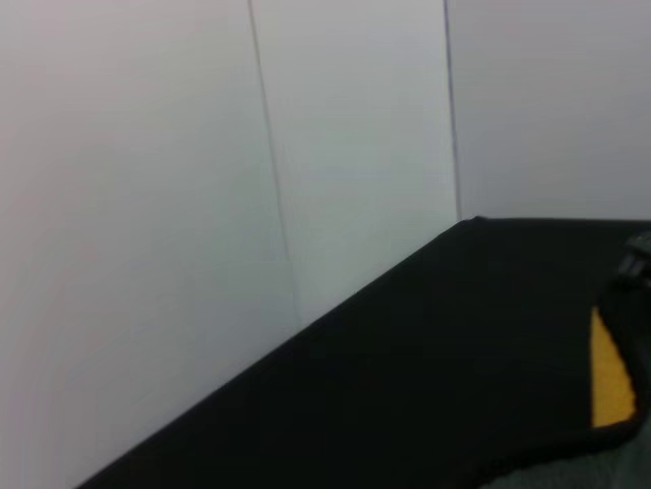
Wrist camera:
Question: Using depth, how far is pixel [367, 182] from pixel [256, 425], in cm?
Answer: 32.2 centimeters

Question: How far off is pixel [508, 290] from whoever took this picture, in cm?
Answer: 66.9 centimeters

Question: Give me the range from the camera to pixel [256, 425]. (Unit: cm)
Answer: 48.9 centimeters

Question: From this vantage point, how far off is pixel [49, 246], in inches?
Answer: 16.5 inches

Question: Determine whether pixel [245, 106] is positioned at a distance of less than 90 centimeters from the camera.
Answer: yes

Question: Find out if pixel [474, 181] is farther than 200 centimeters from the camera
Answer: no

